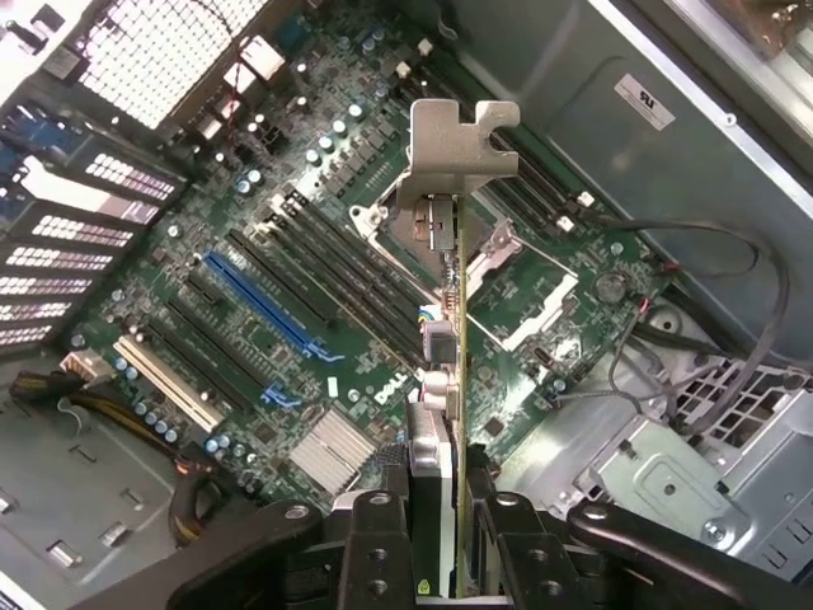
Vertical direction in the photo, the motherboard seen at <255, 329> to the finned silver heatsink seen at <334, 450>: down.
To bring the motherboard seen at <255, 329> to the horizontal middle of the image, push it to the right.
